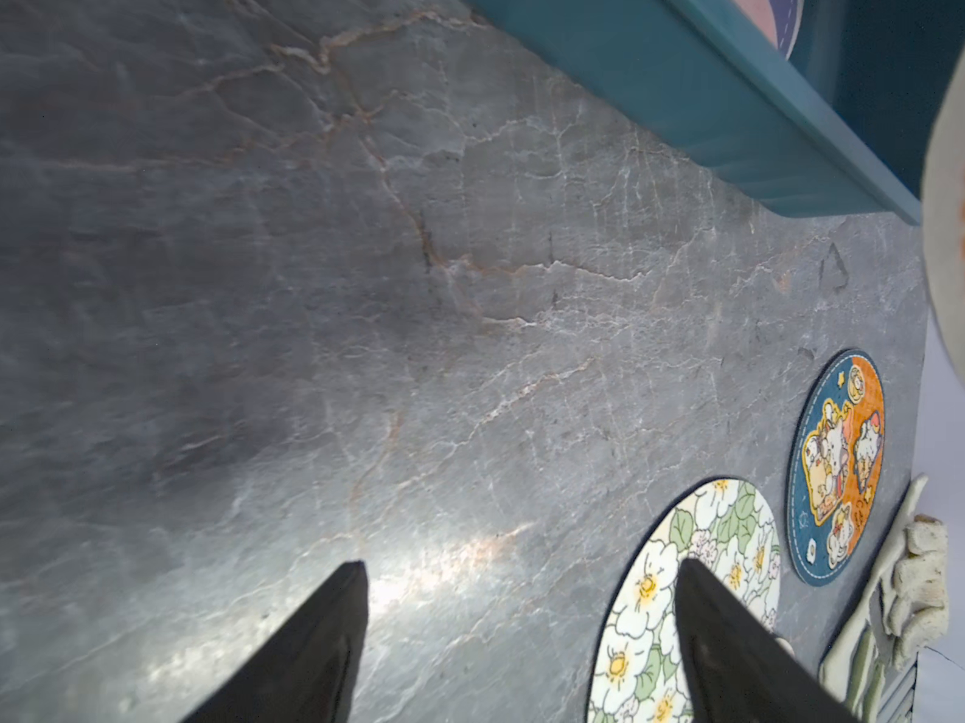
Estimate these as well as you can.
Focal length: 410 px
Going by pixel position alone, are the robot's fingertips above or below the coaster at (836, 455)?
Below.
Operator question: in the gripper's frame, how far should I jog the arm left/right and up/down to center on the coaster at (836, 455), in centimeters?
Right: 25.6 cm and down: 12.3 cm.
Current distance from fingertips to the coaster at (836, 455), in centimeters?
Approximately 34.1 cm.
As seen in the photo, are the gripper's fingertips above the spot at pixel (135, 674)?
Yes.
